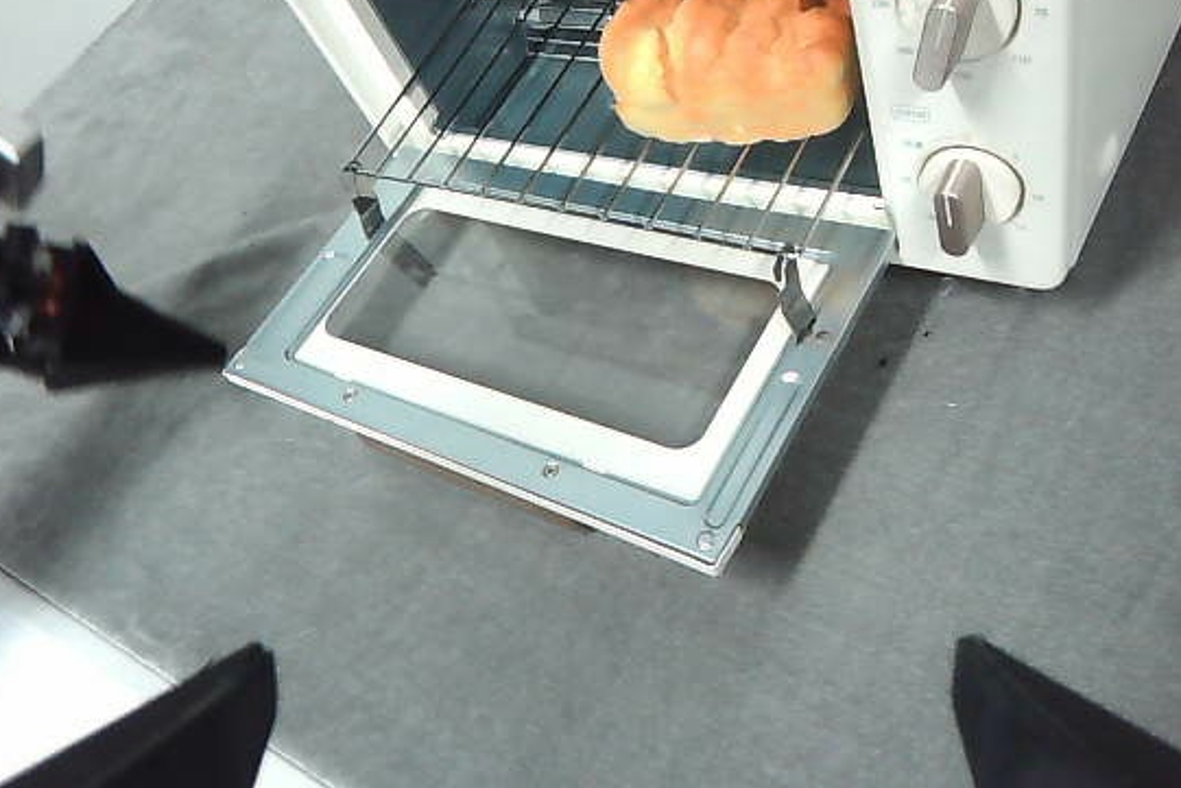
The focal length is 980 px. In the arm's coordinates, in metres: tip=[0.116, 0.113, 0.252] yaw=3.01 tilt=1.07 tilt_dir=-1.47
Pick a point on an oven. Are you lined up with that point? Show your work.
Oven: at (1120, 46)
Where the gripper would land if it went straight down: below the image
Gap right in the image ≈ 0.131 m
Gap up in the image ≈ 0.257 m
Image right, in the arm's axes = (cos(yaw), sin(yaw)) = (cos(3.01), sin(3.01)) = (-0.991, 0.131)
Image up, in the arm's axes = (-sin(yaw), cos(yaw)) = (-0.131, -0.991)
Move = gap right × image right + gap up × image up = 0.131 × (-0.991, 0.131) + 0.257 × (-0.131, -0.991) = (-0.163, -0.238) m
Goal = tip + move = (0.116, 0.113) + (-0.163, -0.238) = (-0.047, -0.125) m
Distance to move = √((-0.163)² + (-0.238)²) = 0.288 m
Lined up (within 0.02 m)? 0.288 ≥ 0.02, so no
